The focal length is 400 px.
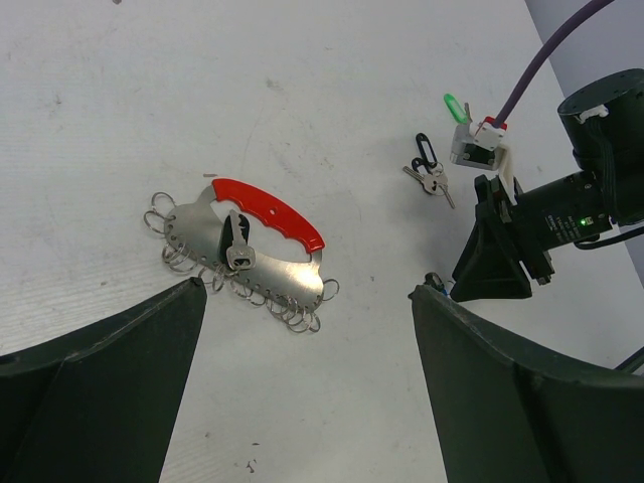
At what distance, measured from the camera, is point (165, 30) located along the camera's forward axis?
1.189ft

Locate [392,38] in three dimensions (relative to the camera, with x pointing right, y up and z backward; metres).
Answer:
(0.098, 0.278, -0.526)

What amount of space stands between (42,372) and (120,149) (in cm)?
29.1

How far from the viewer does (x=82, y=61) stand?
318 millimetres

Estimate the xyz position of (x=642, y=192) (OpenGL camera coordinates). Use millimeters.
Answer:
(248, 41, -300)

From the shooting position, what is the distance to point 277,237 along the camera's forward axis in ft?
1.189

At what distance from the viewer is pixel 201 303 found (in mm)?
149

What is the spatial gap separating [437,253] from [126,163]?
33.3cm

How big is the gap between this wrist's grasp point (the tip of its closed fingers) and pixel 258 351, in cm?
19.5

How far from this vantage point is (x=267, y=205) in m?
0.364

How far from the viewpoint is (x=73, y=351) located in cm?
8.0

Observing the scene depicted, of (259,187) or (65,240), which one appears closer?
(65,240)

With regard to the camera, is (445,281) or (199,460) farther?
(445,281)

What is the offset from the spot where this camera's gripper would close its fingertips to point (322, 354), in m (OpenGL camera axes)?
(0.007, -0.080, -0.204)

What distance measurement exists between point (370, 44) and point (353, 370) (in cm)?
39.7

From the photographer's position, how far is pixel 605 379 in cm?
6.7

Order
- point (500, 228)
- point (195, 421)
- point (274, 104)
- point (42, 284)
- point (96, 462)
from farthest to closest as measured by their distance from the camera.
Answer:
point (274, 104)
point (500, 228)
point (195, 421)
point (42, 284)
point (96, 462)

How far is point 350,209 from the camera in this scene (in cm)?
41.3

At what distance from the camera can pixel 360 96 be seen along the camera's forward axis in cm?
46.7

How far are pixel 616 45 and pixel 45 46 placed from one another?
86.3 centimetres

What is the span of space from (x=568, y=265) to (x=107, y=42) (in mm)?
642

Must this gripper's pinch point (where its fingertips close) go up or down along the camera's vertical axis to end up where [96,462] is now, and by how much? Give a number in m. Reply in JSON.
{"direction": "down", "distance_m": 0.028}

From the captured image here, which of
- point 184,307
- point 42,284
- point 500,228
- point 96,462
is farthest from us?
point 500,228

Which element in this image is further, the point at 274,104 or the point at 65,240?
the point at 274,104

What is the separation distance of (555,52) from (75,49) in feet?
2.753

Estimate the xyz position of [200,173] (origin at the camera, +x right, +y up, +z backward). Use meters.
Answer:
(-0.103, 0.063, -0.343)

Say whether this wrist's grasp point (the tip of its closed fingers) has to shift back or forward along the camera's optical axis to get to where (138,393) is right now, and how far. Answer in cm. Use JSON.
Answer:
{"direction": "back", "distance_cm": 5.0}
